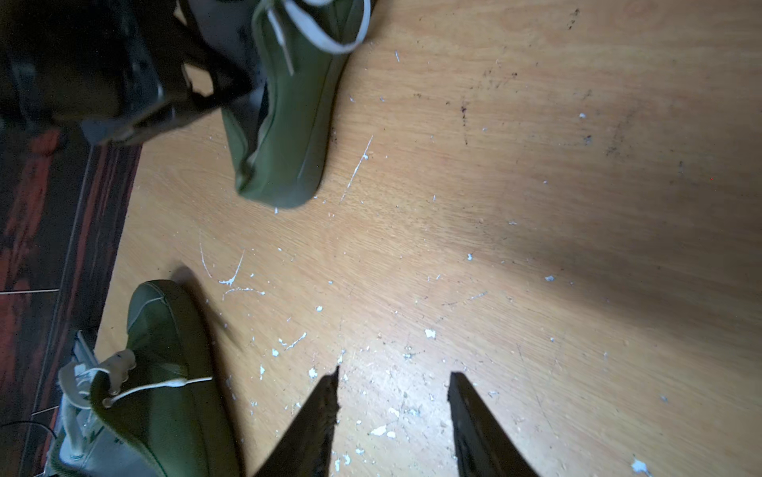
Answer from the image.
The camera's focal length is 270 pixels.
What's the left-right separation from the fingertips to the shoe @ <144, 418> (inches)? left by 8.5 in
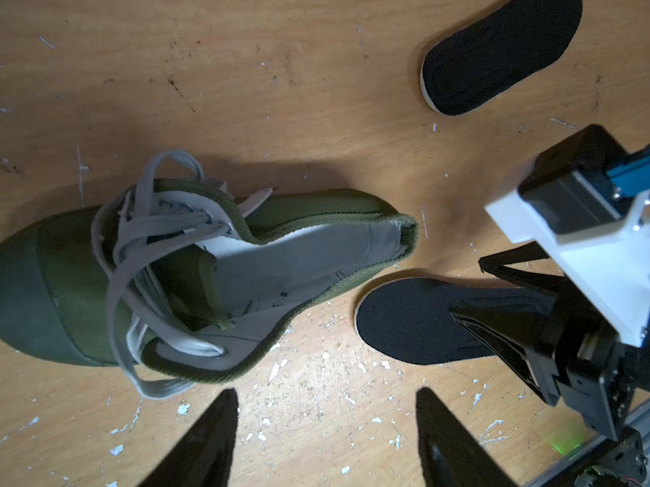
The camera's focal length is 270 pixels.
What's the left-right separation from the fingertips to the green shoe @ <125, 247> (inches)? left by 3.5 in
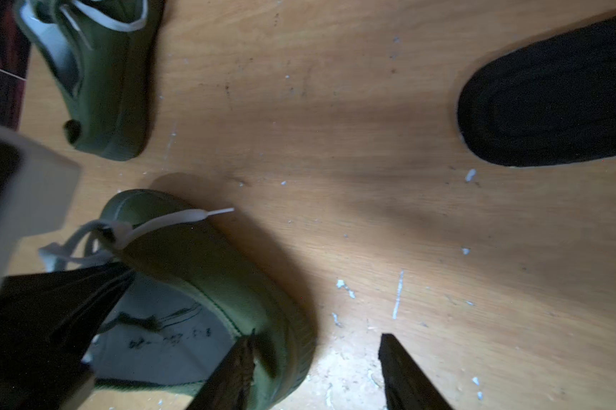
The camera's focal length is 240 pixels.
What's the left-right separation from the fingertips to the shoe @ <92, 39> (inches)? left by 8.6 in
